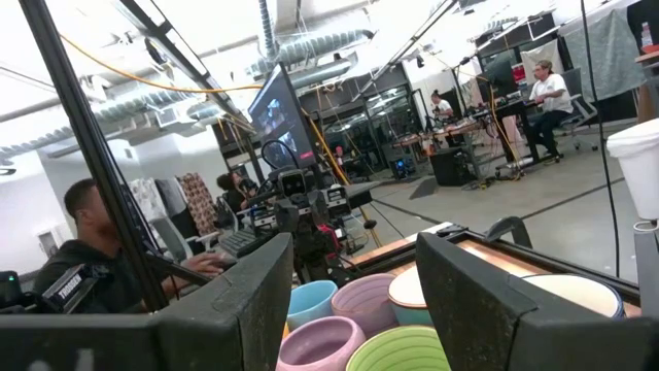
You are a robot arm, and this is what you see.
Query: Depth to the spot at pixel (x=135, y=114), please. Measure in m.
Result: It's roughly 3.96 metres from the lens.
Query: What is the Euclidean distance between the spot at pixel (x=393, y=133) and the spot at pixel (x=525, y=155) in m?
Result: Around 1.99 metres.
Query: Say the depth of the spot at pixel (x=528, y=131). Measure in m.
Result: Around 4.64 metres.
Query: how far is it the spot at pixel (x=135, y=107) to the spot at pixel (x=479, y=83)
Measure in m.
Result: About 4.64 metres apart.
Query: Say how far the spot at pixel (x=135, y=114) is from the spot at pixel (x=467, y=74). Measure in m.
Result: ~4.77 metres
